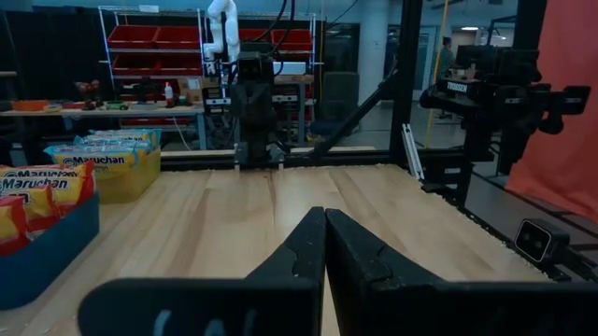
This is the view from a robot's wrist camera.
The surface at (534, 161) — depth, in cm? Roughly 296 centimetres
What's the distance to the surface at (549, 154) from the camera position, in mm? Roughly 2808 millimetres
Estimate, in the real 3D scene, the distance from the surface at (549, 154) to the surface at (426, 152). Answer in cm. Roughly 280 centimetres
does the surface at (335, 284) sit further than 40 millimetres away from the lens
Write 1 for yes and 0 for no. 1
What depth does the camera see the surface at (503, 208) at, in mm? Roughly 2720 millimetres
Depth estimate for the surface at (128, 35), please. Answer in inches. Roughly 155 inches
